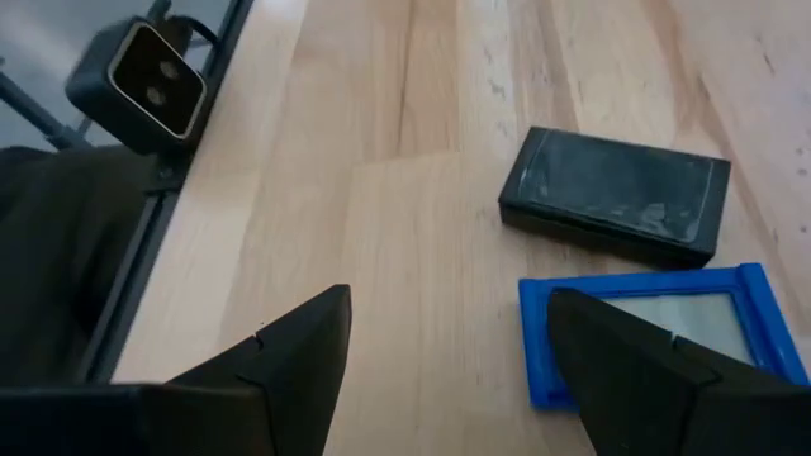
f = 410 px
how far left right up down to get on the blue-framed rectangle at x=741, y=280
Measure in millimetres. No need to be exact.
right: 77, then up: 6
